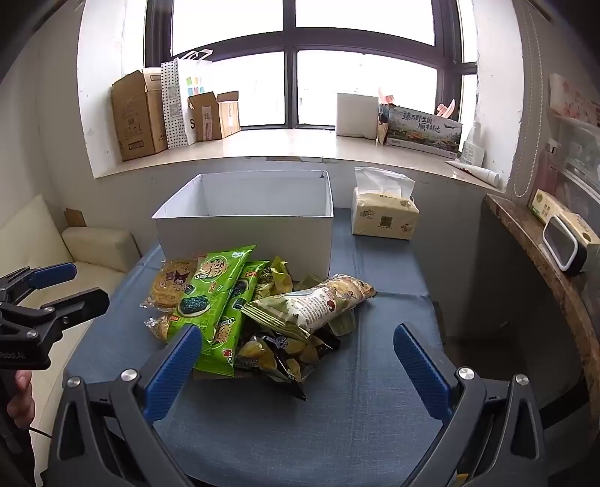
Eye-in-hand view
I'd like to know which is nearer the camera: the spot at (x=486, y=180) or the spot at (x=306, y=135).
spot at (x=486, y=180)
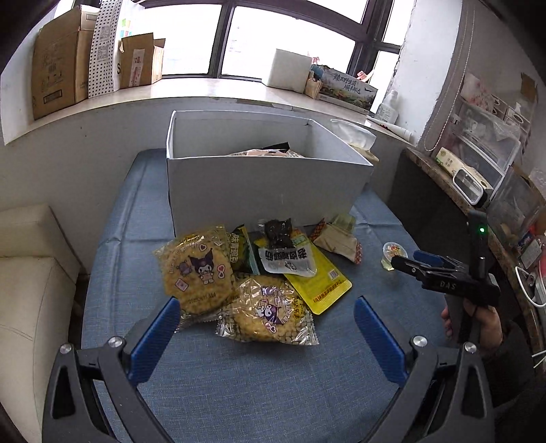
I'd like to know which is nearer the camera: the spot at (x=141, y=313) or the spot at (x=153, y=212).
spot at (x=141, y=313)
